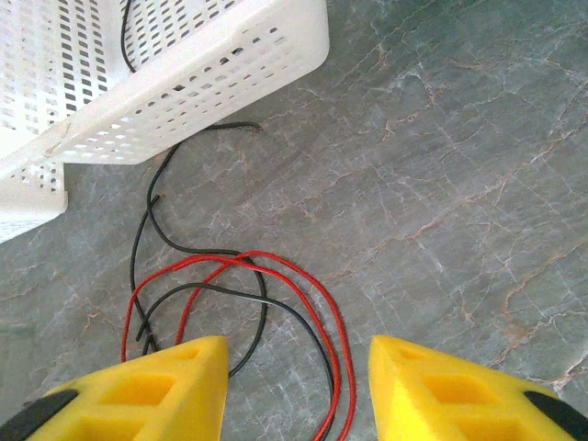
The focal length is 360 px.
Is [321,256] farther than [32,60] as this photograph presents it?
No

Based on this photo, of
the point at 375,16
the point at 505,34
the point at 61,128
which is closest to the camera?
the point at 61,128

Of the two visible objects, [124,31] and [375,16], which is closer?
[375,16]

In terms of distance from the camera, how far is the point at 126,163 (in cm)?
29.0

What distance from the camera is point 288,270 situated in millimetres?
241

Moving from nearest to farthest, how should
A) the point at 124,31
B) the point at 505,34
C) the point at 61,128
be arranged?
the point at 61,128
the point at 505,34
the point at 124,31

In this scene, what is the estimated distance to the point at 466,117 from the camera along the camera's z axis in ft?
0.696

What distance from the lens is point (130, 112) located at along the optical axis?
0.186 meters

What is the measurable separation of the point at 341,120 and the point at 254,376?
0.181 meters

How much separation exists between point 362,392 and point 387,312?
0.160 feet

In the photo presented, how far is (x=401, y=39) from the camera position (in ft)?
0.779

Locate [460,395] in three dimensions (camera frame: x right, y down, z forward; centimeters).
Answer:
(3.3, 3.6, 7.2)

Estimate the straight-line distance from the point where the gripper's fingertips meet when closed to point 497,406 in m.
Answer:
0.047

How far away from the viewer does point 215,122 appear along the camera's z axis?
28.9 cm

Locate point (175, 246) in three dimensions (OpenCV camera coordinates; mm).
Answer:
(-94, 22, 277)

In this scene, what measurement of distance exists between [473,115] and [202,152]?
197 mm

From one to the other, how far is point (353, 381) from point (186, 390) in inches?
6.65

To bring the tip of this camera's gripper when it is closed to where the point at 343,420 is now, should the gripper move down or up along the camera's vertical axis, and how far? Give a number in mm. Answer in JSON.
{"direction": "down", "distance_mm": 84}

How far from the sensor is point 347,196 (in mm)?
233

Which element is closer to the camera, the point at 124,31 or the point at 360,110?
the point at 360,110

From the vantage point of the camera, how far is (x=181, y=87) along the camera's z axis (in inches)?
8.04

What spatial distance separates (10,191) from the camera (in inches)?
11.02

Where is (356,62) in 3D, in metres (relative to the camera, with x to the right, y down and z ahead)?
(0.041, -0.107, 0.248)

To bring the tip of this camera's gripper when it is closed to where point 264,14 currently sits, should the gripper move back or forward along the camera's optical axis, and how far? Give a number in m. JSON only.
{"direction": "forward", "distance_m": 0.061}

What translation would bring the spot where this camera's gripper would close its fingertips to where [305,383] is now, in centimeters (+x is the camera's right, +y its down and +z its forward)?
(0.4, 6.8, 13.0)

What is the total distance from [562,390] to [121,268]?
30.9 cm

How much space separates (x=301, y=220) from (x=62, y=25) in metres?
0.280
